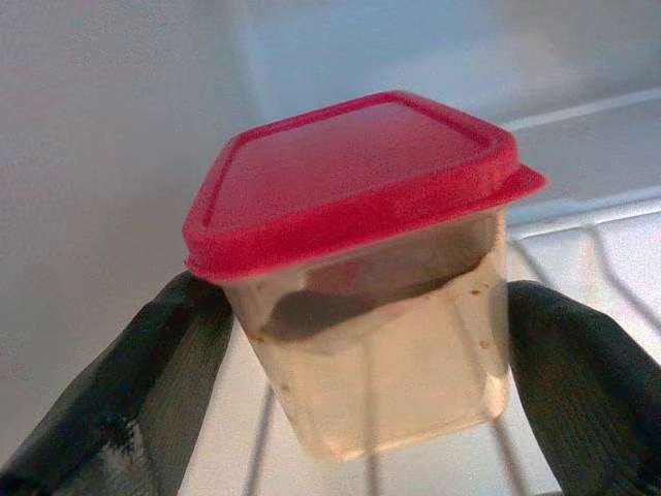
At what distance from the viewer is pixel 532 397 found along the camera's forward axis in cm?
8.4

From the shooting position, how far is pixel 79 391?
0.201 ft

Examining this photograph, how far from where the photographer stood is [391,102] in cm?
15.1

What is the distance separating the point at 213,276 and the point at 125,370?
19 mm

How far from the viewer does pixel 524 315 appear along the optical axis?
83 millimetres

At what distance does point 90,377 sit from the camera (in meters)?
0.06

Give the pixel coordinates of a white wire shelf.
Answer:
(577, 259)

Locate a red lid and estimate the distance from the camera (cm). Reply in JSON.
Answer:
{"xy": [351, 175], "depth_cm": 8.1}

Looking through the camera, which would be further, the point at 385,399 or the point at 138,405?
the point at 385,399

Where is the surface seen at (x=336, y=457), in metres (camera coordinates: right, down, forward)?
(0.001, 0.052, 0.104)

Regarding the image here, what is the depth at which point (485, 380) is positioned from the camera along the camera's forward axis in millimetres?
94

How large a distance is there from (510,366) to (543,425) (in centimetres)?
1.7

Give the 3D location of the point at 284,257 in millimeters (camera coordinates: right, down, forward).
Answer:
(-8, 2, 68)

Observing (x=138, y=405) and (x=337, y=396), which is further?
(x=337, y=396)

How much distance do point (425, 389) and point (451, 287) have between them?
30mm

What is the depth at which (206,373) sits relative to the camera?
0.08 metres

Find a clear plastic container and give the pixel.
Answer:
(382, 351)

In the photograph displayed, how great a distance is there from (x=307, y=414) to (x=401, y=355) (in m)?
0.03

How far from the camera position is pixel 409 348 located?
0.09m

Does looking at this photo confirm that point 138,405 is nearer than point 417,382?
Yes
